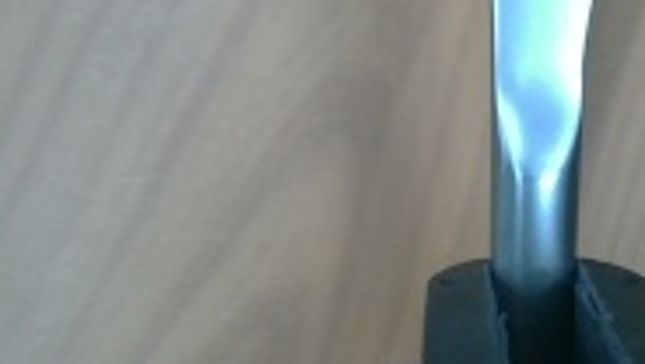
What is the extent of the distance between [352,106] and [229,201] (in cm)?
2.6

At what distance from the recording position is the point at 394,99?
0.433 feet

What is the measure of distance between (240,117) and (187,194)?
1.6 cm

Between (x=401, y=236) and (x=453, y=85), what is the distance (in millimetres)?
27

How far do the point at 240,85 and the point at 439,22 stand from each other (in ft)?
0.116

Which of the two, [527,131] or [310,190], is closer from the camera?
[527,131]

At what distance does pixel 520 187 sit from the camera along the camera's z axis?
93mm

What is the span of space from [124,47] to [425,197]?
0.055 m

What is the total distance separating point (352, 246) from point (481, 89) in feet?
0.116

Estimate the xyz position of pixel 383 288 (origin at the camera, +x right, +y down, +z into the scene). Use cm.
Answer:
(1.1, 1.8, 12.9)

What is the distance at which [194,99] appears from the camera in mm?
134

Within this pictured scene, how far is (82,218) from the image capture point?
0.438 ft

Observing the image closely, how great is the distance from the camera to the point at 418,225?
0.129 m

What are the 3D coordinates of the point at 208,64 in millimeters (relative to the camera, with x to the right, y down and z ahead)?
(-18, -19, 135)

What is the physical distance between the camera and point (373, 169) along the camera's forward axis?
131 mm

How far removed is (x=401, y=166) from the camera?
131mm

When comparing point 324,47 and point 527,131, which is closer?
point 527,131

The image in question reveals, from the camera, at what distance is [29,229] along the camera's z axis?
0.134 m

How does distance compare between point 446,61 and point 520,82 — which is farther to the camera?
point 446,61

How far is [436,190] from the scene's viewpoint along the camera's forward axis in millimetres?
130

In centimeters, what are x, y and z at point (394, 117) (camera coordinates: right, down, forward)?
(1.3, -1.1, 13.2)
